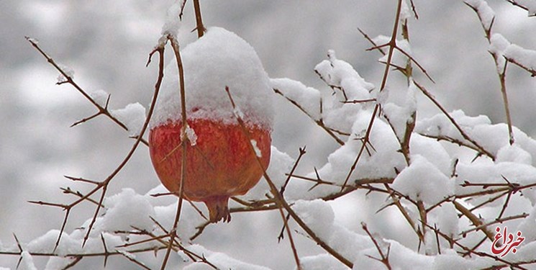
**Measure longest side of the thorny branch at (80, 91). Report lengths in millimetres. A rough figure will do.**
125

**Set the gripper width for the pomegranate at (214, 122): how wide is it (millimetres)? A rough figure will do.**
76

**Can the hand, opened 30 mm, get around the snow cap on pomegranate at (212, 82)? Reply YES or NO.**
NO

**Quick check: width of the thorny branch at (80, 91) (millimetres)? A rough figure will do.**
30

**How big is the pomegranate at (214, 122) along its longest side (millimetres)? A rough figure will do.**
124

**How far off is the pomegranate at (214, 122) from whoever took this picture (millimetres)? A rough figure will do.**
665

